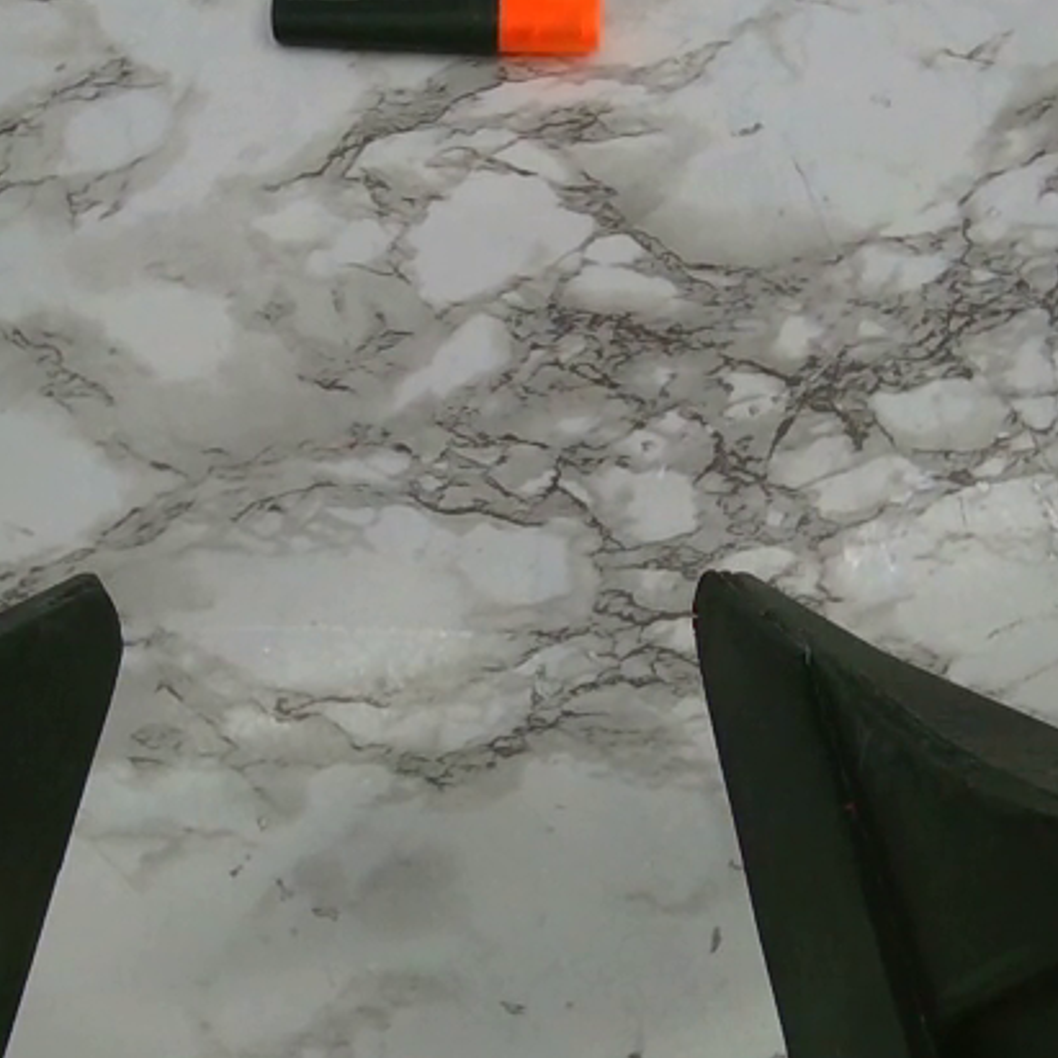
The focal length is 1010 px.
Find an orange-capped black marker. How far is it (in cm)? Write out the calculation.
Position in the image: (454, 9)
Edges: (274, 12), (601, 12)
Span in the image = 601 − 274 = 327 px
Real span ≈ 10.4 cm
Distance = focal length × real span ÷ span in the image = 1010 × 10.4 ÷ 327 = 32.1 cm
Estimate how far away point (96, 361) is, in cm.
30.1
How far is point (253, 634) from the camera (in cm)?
28.1
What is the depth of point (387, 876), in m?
0.265
